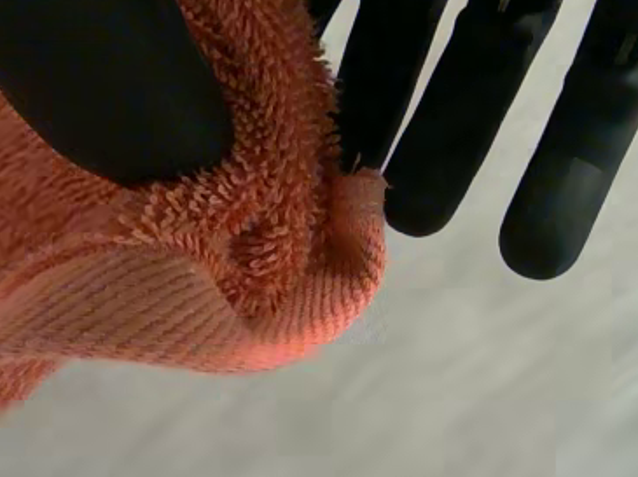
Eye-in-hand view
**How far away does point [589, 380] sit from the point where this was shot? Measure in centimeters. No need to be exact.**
roughly 57 cm

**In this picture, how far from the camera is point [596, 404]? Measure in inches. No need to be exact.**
roughly 23 in

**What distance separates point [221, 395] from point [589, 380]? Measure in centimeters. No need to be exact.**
roughly 31 cm

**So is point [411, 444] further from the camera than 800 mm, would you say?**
nope

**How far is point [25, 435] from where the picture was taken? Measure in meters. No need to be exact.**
roughly 0.49 m

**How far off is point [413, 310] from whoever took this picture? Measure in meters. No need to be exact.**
roughly 0.54 m

